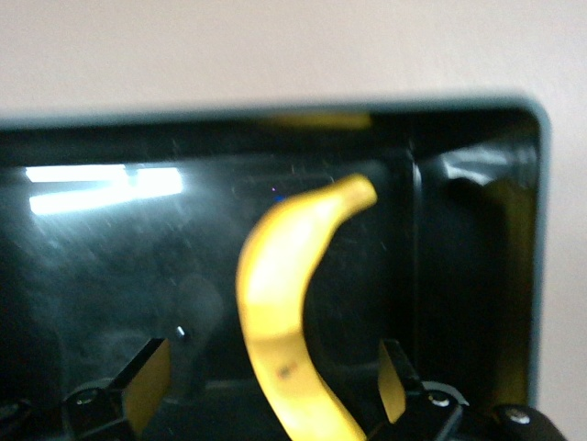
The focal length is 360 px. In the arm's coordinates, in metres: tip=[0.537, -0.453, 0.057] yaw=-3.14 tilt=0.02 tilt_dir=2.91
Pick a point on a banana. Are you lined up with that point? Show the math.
Banana: pixel (280, 312)
Spot straight below the gripper: (276, 340)
Error right in the image ~ 0.003 m
Error up in the image ~ 0.014 m
Image right, in the arm's axes = (cos(yaw), sin(yaw)) = (cos(-3.14), sin(-3.14)) = (-1.000, -0.002)
Image up, in the arm's axes = (-sin(yaw), cos(yaw)) = (0.002, -1.000)
Move = error right * image right + error up * image up = 0.003 * (-1.000, -0.002) + 0.014 * (0.002, -1.000) = (-0.003, -0.014) m
New position = tip + move = (0.537, -0.453) + (-0.003, -0.014) = (0.534, -0.467) m
Distance to move = sqrt((-0.003)**2 + (-0.014)**2) = 0.014 m
Lined up (within 0.02 m)? 0.014 < 0.02, so yes
